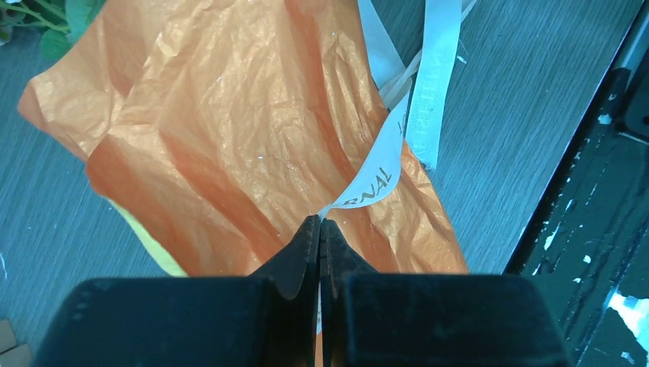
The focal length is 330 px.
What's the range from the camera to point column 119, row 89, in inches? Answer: 9.1 inches.
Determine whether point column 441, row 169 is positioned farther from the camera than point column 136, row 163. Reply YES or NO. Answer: YES.
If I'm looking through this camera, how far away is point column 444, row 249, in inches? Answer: 8.1 inches.
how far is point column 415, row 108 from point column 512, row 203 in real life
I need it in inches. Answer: 4.0 inches.
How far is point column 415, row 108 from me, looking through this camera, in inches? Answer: 9.8 inches.
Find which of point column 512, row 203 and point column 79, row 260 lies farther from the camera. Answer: Point column 79, row 260.
